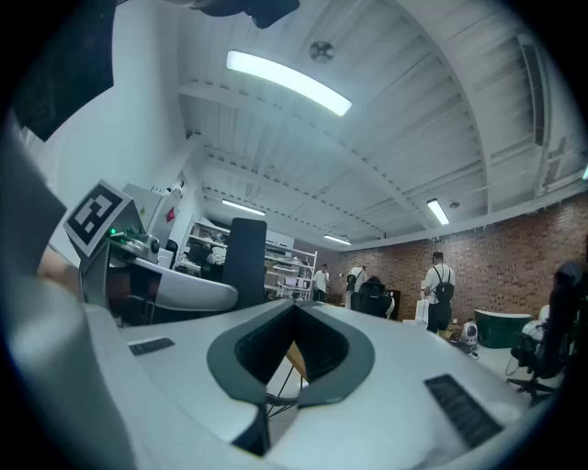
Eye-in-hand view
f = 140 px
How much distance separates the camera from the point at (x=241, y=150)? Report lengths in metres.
about 2.18 m
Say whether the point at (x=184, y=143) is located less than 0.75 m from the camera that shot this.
no
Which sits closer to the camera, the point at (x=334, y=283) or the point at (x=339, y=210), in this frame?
the point at (x=339, y=210)
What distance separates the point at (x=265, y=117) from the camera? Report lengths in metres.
about 1.39 m
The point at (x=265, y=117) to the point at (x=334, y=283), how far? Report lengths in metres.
about 5.25 m
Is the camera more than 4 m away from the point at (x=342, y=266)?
yes
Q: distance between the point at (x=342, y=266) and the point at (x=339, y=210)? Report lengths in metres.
about 2.49 m
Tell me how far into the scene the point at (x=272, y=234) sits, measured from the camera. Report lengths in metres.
about 4.74 m
